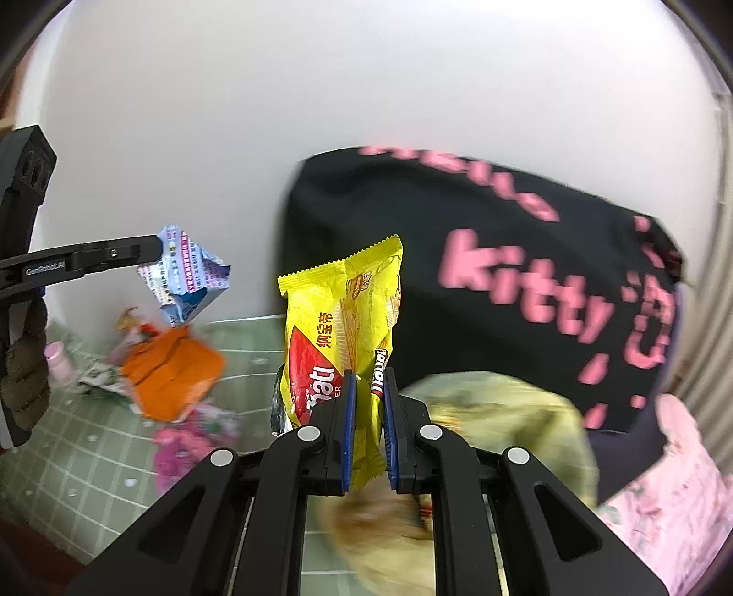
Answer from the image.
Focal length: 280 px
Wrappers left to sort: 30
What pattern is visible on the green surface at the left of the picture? The green surface has a grid of pale lines.
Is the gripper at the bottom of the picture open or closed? Mostly closed
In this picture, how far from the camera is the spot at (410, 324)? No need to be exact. That's 0.29 m.
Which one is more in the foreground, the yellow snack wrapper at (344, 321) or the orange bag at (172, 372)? The yellow snack wrapper is nearer.
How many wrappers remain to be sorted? There are 30 wrappers left to sort.
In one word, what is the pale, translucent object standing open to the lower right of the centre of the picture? Bag
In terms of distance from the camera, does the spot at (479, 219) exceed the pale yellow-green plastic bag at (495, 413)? Yes
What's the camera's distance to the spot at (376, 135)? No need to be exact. About 0.30 m.
